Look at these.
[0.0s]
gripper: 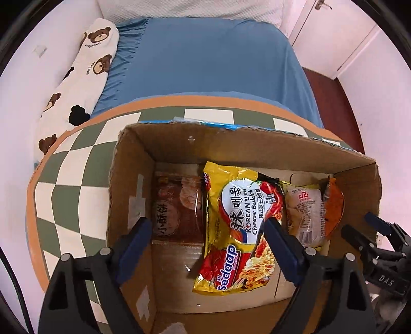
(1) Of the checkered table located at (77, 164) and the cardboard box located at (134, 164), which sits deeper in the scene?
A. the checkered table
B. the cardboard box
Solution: A
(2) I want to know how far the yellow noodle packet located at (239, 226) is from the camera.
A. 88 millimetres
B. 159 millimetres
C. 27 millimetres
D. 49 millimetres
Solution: B
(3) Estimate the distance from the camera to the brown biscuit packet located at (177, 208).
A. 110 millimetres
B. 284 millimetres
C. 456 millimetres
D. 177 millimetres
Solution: D
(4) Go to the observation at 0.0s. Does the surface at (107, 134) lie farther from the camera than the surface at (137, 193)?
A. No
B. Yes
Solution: B
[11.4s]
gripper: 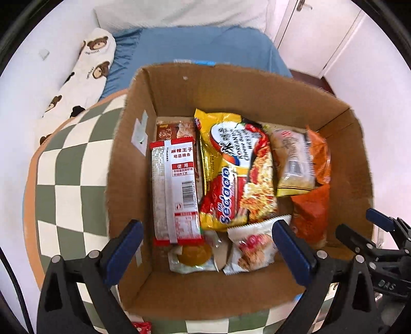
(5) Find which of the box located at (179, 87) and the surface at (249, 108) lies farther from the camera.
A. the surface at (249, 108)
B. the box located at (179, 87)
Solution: A
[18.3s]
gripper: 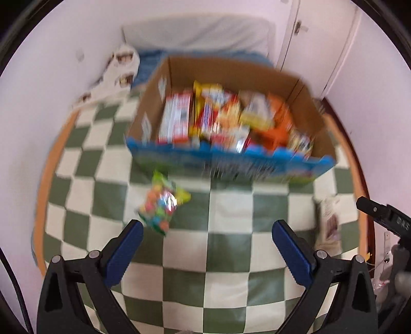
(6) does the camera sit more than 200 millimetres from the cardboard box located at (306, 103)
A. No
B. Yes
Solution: B
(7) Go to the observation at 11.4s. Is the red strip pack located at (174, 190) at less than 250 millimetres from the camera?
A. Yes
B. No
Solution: A
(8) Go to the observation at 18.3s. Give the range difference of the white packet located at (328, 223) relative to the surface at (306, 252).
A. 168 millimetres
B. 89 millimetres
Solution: A
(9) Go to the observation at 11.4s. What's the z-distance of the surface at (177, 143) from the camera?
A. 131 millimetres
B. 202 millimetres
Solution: B
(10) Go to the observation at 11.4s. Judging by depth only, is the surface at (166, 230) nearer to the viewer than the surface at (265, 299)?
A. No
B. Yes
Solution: A
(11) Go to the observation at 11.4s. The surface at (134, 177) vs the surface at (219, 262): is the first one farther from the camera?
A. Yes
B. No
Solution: B
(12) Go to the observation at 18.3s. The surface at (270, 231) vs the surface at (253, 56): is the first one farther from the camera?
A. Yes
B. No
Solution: B
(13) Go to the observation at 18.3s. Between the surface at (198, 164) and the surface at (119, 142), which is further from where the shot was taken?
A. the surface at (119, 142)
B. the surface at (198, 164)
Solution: A
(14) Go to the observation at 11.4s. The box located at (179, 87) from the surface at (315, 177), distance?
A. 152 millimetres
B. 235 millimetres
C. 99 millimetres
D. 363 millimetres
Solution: B
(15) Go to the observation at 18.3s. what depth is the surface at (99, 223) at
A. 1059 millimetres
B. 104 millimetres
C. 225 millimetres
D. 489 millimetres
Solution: C
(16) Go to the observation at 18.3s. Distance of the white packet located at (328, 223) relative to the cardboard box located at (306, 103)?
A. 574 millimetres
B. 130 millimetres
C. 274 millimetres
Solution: C
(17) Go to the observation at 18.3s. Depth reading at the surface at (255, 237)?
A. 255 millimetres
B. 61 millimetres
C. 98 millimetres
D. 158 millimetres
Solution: A
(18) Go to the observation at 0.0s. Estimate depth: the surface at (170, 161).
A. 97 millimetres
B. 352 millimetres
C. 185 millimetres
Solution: C
